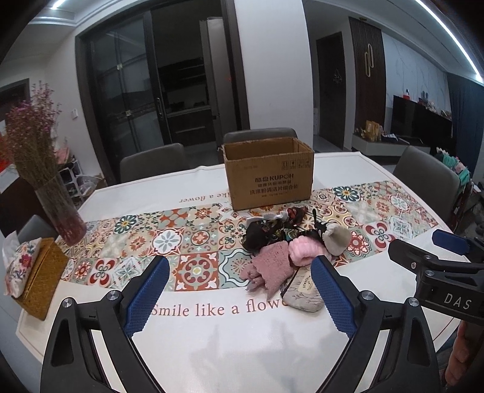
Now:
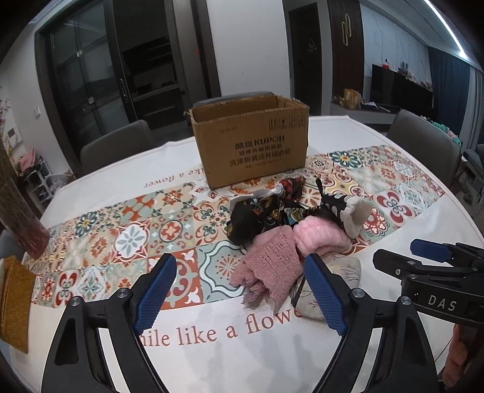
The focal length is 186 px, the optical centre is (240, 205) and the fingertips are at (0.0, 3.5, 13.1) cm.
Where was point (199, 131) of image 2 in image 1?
[228, 167]
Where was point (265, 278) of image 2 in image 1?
[263, 273]
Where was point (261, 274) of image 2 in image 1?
[261, 271]
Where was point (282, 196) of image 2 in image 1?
[286, 220]
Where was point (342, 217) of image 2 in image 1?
[323, 237]
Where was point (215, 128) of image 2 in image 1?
[241, 165]
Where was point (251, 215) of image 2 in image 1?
[260, 231]
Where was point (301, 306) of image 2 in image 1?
[287, 297]
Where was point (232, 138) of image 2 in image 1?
[253, 173]
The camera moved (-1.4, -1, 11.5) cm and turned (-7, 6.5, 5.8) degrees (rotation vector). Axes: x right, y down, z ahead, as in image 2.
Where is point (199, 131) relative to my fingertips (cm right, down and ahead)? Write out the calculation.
Same point in image 1: (228, 167)
Lens distortion: too large to triangulate
Depth ≈ 29.7 cm
Right of the camera ≈ -7.0 cm
Down from the camera ≈ -12.7 cm
From the fingertips = (right, down, depth) - fingertips = (-7.0, -12.7, 29.7) - (0.0, 3.5, 13.1) = (-7.0, -16.2, 16.6) cm
Between the fingers? no
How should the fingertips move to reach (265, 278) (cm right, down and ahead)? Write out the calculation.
Same point in image 1: (263, 273)
Lens distortion: small
Corrected for the turn = (263, 273) rotated by (7, -6.5, -5.8) degrees = (247, 246)
Shift in y = 246 - 278 = -32 px
Pixels from centre = 246 - 205 = 41 px
Depth = (focal length · move down - pixels from centre · move ahead) / shift = (186 · (-1) - 41 · 11.5) / (-32) = (-186 - 471.5) / (-32) = -657.5 / (-32) = 20.5 cm
Right of the camera ≈ 3.0 cm
Down from the camera ≈ 8.6 cm
From the fingertips = (right, down, depth) - fingertips = (3.0, 8.6, 20.5) - (0.0, 3.5, 13.1) = (3.0, 5.1, 7.4) cm
Between the fingers? no
